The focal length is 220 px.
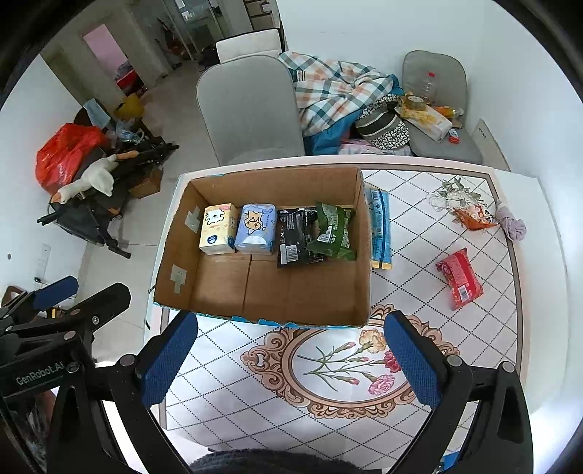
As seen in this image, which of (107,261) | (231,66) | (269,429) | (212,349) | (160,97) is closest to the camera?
(269,429)

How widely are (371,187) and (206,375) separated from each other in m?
0.510

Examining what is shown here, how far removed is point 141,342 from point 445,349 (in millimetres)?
1576

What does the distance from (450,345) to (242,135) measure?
96.4cm

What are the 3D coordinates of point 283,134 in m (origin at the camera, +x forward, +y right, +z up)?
(0.814, -0.025, 0.448)

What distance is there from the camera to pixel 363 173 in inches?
18.07

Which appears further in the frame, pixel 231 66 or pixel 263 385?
pixel 231 66

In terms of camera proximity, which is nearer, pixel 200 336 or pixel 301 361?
pixel 301 361

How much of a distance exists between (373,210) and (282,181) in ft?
0.609

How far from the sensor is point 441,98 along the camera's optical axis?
74.8cm

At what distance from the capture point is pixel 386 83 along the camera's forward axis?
0.721 m

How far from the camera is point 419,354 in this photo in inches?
2.75

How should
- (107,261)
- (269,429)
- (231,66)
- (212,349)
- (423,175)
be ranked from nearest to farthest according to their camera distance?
1. (269,429)
2. (212,349)
3. (423,175)
4. (231,66)
5. (107,261)

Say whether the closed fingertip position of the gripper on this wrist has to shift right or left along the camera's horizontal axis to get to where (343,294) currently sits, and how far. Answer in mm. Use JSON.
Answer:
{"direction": "right", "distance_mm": 90}

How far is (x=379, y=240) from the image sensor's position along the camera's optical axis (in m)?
0.378

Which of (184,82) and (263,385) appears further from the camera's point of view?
(184,82)

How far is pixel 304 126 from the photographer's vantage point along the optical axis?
0.835 m

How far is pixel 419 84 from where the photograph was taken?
0.739 m

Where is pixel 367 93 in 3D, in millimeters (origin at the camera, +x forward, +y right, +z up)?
(736, 323, 643)

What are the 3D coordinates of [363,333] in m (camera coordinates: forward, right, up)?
(0.349, 0.126, -0.146)

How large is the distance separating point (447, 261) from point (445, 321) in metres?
0.109

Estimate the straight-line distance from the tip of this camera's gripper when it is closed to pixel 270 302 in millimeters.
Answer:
267

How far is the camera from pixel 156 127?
6.728 feet

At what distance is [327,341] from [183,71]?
4530mm

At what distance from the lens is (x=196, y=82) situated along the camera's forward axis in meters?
2.338

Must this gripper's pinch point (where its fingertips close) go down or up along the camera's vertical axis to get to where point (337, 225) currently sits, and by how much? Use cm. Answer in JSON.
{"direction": "up", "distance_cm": 7.3}

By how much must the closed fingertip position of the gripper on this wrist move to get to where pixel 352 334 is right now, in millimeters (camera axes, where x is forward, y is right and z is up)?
(223, 106, -110)
